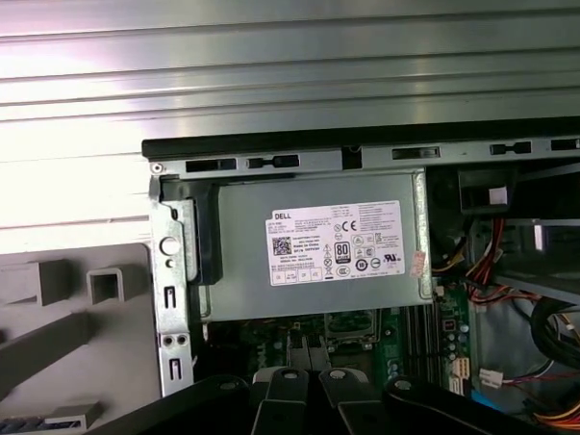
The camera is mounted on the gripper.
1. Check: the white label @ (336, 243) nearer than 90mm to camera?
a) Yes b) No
b)
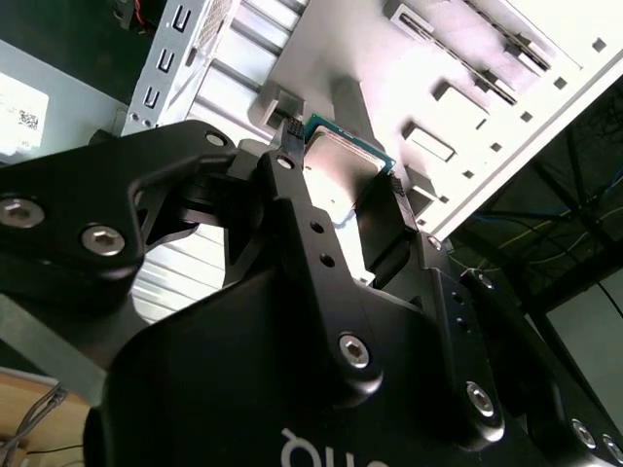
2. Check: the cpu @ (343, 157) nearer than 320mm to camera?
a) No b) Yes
b)
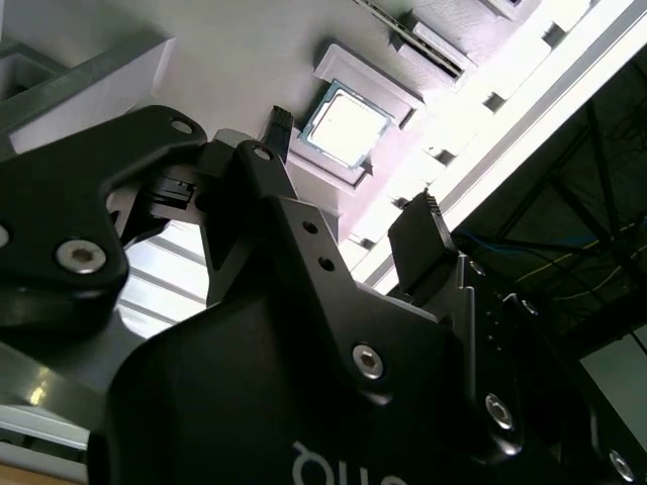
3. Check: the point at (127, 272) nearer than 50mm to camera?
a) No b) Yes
a)
